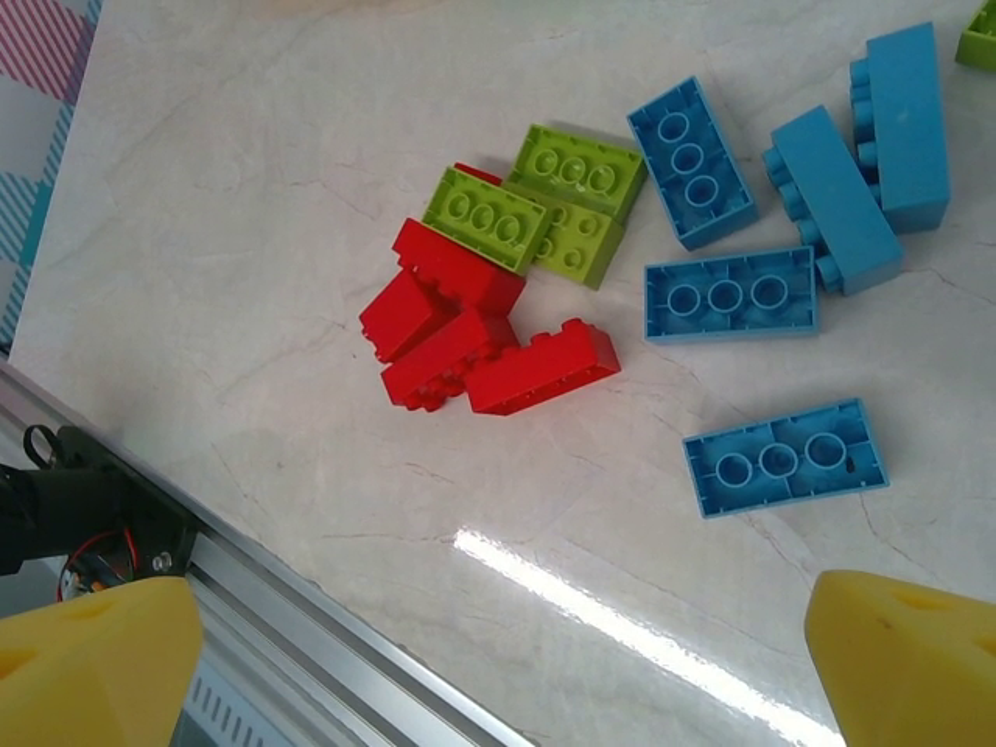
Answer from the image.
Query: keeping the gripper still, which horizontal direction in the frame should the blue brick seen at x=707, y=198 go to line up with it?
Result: Left.
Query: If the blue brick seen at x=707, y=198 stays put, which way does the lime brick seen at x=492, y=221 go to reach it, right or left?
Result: Right.
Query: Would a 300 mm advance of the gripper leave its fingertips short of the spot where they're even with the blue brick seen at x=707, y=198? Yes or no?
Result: No.
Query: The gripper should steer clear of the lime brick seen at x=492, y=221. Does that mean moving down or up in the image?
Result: Down.
